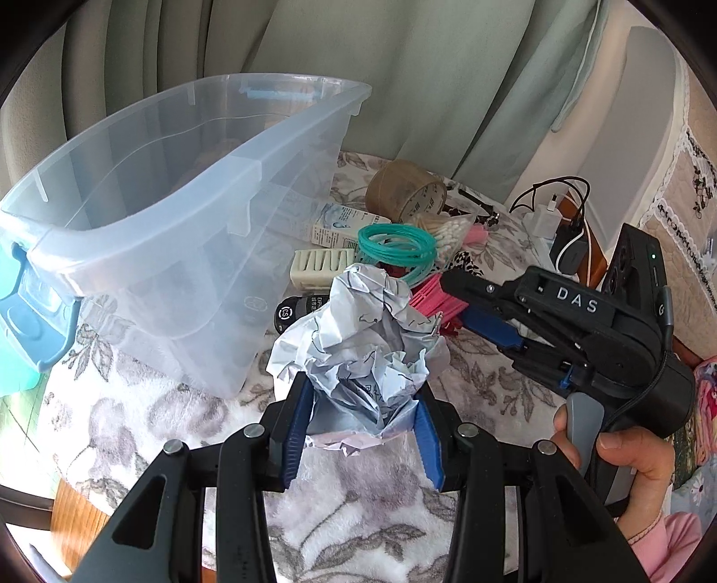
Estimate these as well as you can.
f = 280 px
Camera distance of the point at (280, 207), in centimeters? No need to be exact. Spell it out.
fourteen centimetres
Camera distance of the point at (174, 123), in centimeters? No need to be exact. Spell it out.
nineteen centimetres
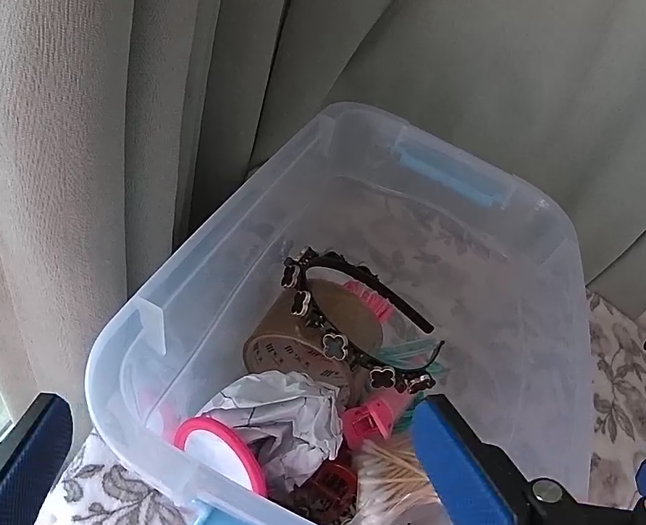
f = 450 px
Camera distance of the point at (355, 387), in centimeters? No need to be exact. Spell it out.
twenty-six centimetres
Camera distance of the point at (362, 447), in centimeters? No need to be exact. Spell it out.
twenty-four centimetres
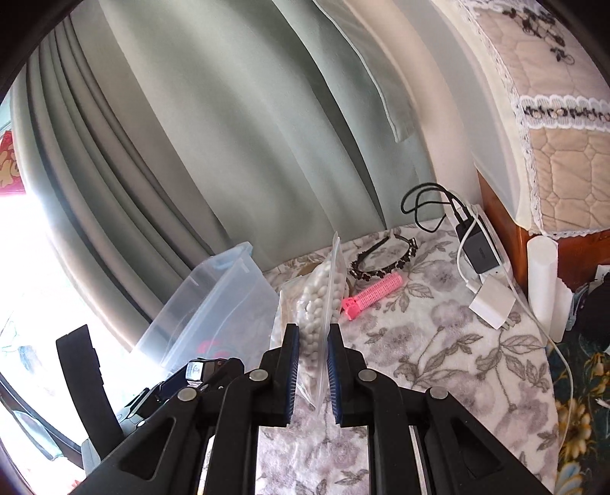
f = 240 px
Camera distance of the point at (292, 165), in centimeters? No need to be exact. Spell it out.
forty-four centimetres
Camera distance of the point at (165, 97), in centimeters? No need to be exact. Spell it out.
thirty-two centimetres
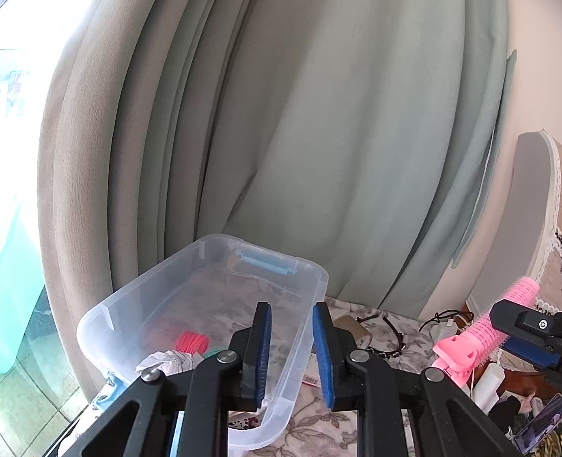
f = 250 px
Camera distance of the point at (183, 291), in centimeters? No need to be exact. Spell it out.
thirty-five centimetres
Camera distance of the point at (359, 165), in centimeters? No need to be exact. Spell it out.
forty-six centimetres
